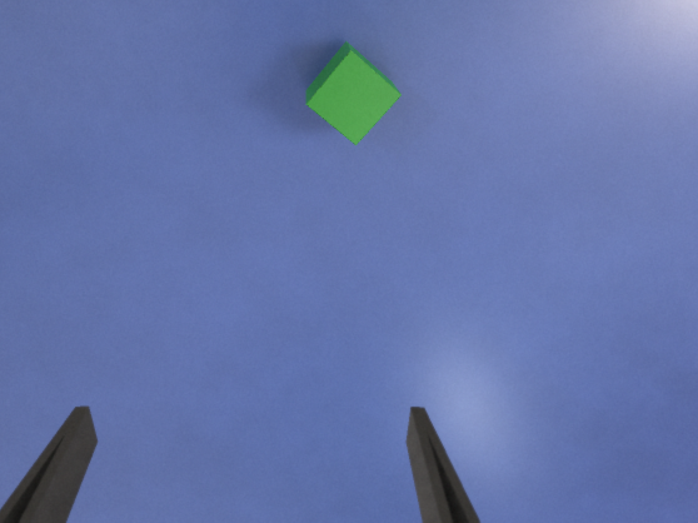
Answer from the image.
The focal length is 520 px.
the cube sideways correction: 2.9 cm to the right
the surface at 656,518 offset from fingertips: 24.8 cm to the right, then 24.9 cm down, then 14.4 cm forward
measured fingertip distance to the surface at 409,116: 16.2 cm
required lateral move for the surface at 104,369: left
the cube depth from viewpoint: 19.9 cm
the surface at 104,369 offset from fingertips along pointing direction: 15.0 cm
